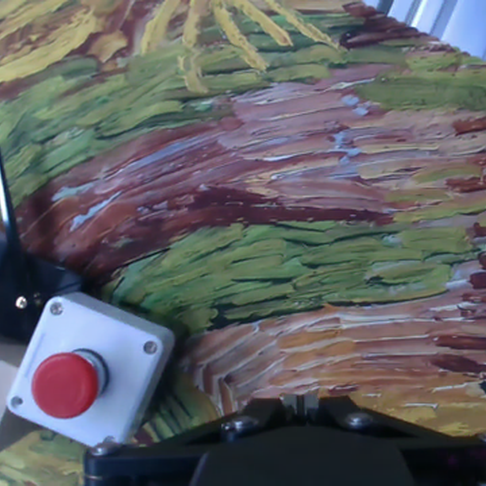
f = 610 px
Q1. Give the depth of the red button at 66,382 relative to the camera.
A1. approx. 31.9 cm

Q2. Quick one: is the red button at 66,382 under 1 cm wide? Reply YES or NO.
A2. NO

